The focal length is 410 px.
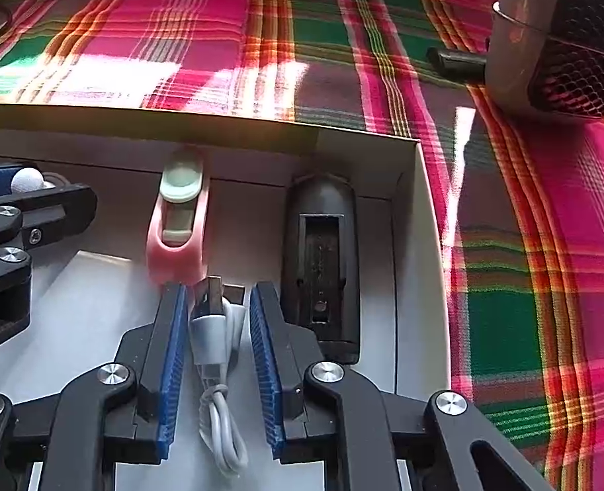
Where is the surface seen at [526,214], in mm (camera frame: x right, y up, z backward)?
(114, 11, -182)

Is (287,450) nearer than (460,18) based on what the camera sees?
Yes

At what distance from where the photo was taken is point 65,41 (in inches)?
8.11

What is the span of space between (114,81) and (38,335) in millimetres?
142

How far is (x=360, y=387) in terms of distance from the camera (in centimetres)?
7.8

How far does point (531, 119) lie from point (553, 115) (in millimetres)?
16

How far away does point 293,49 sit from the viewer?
0.719ft

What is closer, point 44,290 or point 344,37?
point 44,290

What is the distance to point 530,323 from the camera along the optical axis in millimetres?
152

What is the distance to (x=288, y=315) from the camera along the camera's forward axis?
0.122 metres

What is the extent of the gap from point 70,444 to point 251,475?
7.2cm

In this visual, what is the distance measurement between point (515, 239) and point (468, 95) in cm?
10.2

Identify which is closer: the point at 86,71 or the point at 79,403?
the point at 79,403

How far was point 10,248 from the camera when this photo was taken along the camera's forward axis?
7.7cm

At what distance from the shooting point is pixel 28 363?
0.372 feet

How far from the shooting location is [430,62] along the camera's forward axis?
24.1 centimetres

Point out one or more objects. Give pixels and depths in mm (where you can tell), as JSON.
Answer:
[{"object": "grey mesh-fronted heater", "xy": [568, 14]}, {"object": "white USB cable", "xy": [217, 385]}, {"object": "black remote", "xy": [320, 253], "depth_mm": 129}]

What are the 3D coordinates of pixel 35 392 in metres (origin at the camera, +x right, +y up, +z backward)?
(-0.086, -0.053, -0.109)
